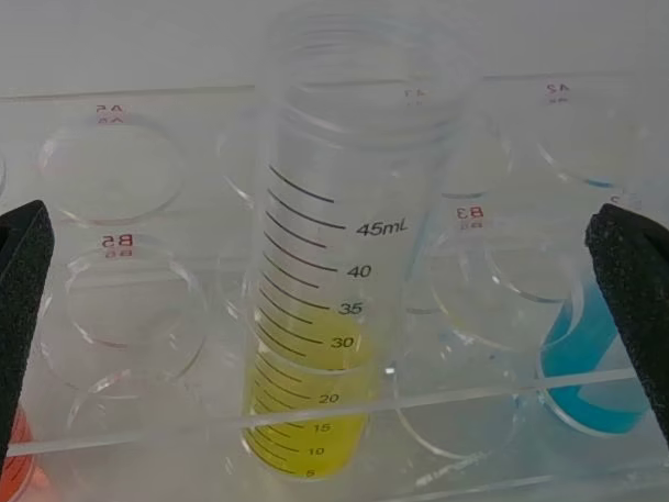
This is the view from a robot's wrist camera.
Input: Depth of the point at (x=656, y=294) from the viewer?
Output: Depth: 0.104 m.
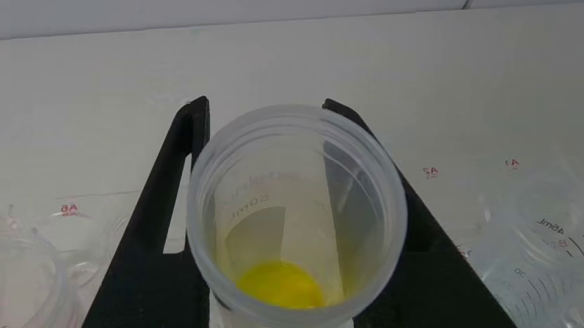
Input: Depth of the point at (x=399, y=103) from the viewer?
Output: Depth: 0.310 m.
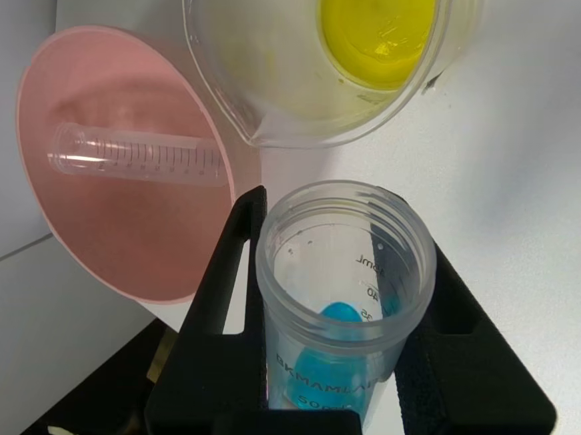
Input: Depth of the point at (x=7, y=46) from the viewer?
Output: Depth: 0.275 m.
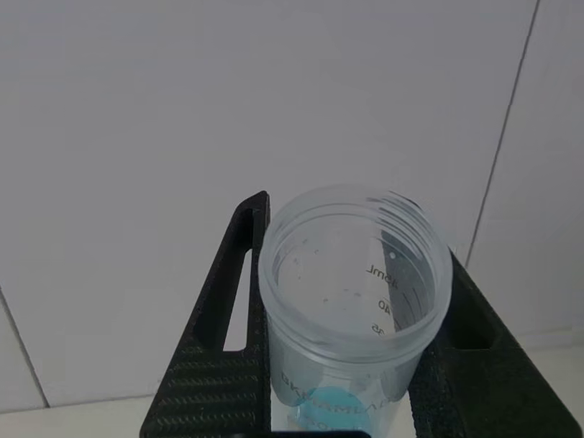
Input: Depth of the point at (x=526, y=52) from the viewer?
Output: Depth: 0.326 m.
